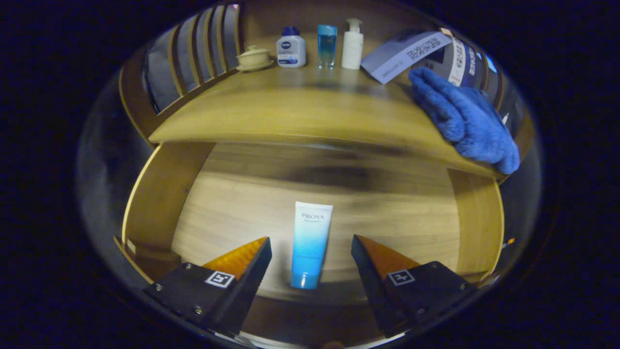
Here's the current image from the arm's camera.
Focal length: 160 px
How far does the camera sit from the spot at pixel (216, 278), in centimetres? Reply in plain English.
About 6.1 cm.

